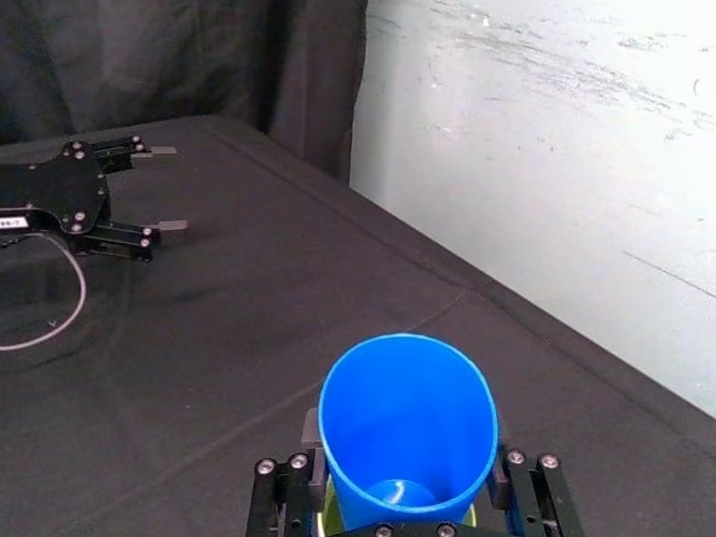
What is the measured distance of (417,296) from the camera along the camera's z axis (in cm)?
44.9

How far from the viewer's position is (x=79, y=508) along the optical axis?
0.907 feet

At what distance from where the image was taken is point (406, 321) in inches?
16.59

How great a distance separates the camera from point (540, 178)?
2.261ft

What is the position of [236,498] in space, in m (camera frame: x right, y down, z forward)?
(-0.073, 0.139, 0.285)

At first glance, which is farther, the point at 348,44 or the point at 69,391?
the point at 348,44

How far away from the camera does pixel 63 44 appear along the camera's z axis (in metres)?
0.65

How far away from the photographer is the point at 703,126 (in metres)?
0.51

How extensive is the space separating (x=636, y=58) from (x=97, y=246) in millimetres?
589

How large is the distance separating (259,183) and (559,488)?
543 millimetres

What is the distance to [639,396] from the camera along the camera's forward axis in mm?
362

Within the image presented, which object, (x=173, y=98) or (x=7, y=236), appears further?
(x=173, y=98)

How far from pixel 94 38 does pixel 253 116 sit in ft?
0.86

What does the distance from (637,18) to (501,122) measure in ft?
0.73

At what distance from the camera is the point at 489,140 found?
74.4cm

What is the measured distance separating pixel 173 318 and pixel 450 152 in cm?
56.9

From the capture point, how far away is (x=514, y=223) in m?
0.75

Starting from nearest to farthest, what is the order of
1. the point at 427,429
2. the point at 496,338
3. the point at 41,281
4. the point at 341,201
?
1. the point at 427,429
2. the point at 496,338
3. the point at 41,281
4. the point at 341,201

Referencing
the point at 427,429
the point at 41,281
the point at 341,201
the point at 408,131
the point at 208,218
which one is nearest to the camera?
the point at 427,429

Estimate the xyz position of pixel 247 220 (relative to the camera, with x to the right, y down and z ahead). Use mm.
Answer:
(-125, -54, 543)

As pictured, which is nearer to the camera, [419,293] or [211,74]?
[419,293]

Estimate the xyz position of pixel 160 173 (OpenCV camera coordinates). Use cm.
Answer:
(-25.6, -12.3, 62.5)

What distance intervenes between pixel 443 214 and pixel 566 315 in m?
0.28
